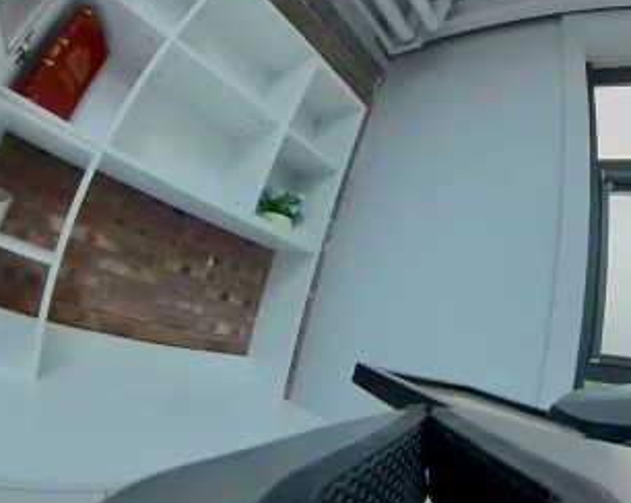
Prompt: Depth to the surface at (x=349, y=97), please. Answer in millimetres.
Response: 1260mm

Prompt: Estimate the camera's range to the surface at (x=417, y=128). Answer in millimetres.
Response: 1530mm

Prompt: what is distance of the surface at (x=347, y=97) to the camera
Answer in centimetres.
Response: 126.4cm

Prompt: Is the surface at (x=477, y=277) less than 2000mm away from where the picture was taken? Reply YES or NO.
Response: YES

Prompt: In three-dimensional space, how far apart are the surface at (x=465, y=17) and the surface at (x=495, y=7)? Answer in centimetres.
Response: 19.1cm

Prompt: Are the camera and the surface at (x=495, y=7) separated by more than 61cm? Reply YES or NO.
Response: YES

